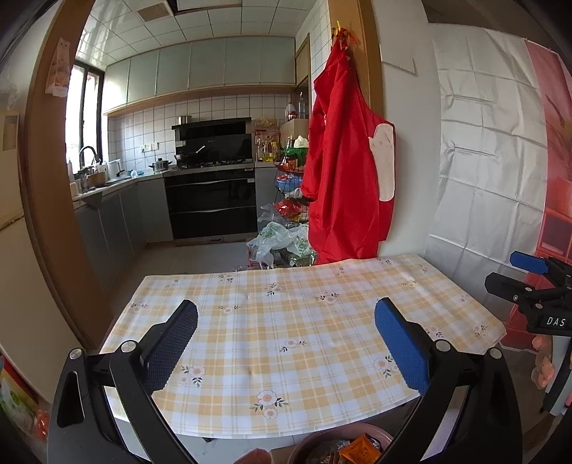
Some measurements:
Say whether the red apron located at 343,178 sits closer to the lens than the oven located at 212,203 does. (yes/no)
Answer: Yes
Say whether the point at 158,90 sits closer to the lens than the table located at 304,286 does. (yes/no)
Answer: No
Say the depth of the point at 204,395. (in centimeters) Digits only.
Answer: 34.7
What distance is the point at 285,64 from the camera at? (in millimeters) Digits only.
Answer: 1808
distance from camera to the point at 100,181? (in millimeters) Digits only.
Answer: 1556
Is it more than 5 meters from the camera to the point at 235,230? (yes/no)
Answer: No
